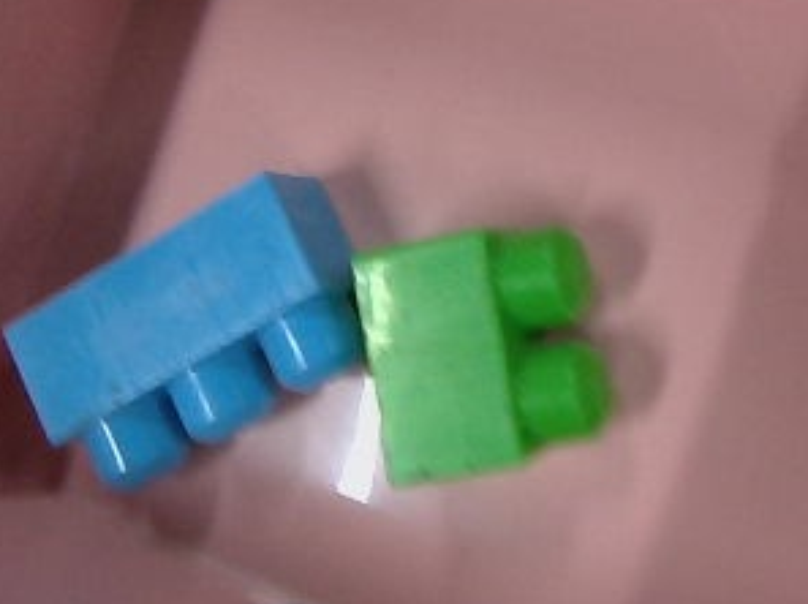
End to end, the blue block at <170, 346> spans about 3.9 inches.
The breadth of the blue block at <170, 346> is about 2.2 inches.
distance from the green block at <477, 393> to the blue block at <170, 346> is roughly 3.6 inches
